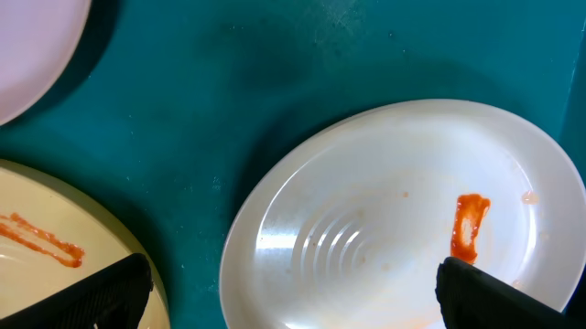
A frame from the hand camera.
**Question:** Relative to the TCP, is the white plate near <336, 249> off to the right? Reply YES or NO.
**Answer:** YES

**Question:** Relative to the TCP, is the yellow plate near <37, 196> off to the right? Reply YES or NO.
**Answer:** NO

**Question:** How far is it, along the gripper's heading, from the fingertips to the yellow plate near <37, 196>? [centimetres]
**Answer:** 4.7 centimetres

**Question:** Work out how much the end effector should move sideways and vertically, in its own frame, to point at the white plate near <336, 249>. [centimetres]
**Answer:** right by 2.4 centimetres, down by 4.0 centimetres

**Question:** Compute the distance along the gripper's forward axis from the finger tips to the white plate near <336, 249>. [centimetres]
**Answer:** 5.4 centimetres

